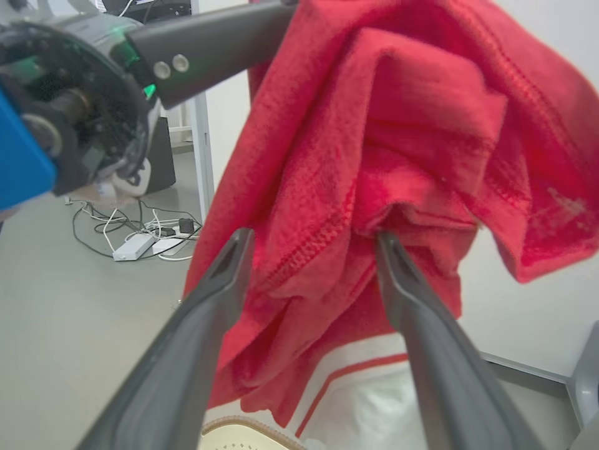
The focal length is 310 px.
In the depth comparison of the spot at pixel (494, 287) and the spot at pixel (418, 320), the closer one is the spot at pixel (418, 320).
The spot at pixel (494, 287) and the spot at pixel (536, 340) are 15 cm apart.
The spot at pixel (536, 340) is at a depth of 61 cm.
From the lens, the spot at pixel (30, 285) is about 109 cm away.
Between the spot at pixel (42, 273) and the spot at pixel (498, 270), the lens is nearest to the spot at pixel (498, 270).
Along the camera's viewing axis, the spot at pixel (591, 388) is 57 cm out.
